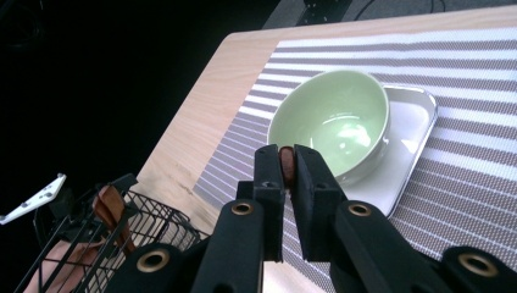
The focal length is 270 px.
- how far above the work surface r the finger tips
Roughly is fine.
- 18 cm
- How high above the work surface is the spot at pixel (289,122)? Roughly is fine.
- 5 cm
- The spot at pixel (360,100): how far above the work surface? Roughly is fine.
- 4 cm
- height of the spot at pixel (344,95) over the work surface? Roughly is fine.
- 4 cm
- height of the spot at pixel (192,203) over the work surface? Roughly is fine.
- 0 cm
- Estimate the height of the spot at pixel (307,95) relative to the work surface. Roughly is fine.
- 5 cm
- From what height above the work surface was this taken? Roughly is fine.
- 26 cm
